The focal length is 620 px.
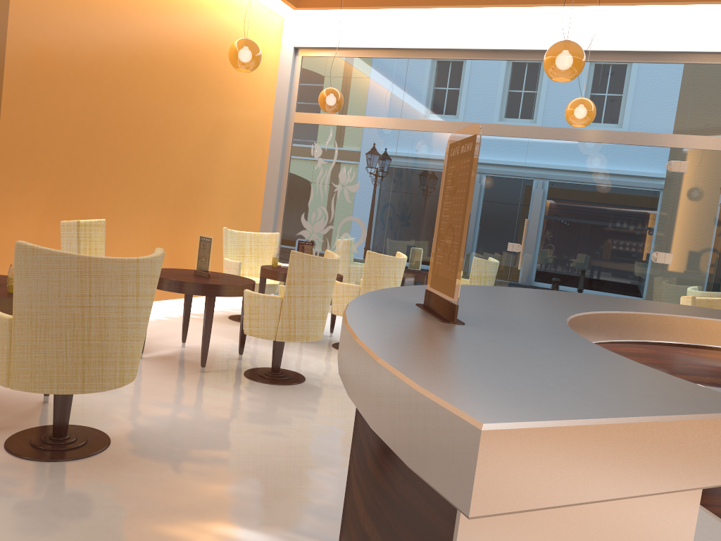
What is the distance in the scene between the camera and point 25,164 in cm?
526

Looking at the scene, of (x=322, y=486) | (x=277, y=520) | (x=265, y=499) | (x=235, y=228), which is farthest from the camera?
(x=235, y=228)

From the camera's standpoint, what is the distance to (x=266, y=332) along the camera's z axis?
14.8 feet

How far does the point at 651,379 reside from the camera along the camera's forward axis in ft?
3.16

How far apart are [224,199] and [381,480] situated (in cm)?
725

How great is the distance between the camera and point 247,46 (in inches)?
218

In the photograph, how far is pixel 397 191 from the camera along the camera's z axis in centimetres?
803

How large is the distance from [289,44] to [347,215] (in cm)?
248

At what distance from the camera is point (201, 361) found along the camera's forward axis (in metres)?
4.72

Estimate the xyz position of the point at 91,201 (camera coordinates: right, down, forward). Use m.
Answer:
(-2.57, -0.66, 5.96)

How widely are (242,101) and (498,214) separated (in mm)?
3506

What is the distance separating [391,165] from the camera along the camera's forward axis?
8.06 metres

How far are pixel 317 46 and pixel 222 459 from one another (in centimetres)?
650

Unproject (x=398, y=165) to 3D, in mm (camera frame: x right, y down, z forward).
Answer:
(492, -1351, 8013)

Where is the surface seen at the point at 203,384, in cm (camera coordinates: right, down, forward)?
(-111, 81, 440)

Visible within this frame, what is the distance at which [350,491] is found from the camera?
46.7 inches

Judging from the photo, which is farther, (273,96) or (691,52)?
(273,96)

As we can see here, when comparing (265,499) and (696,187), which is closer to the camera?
(265,499)

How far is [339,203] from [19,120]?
4.10m

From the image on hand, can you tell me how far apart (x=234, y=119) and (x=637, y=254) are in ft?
16.6

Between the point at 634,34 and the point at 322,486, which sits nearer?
the point at 322,486

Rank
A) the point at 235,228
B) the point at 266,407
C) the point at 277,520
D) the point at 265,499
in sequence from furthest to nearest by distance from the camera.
the point at 235,228 > the point at 266,407 > the point at 265,499 > the point at 277,520

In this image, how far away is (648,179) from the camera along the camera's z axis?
22.6 ft
